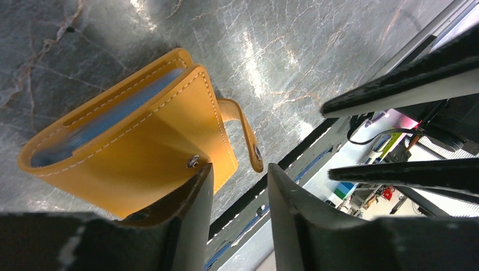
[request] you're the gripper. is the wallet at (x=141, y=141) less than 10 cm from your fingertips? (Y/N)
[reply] Y.
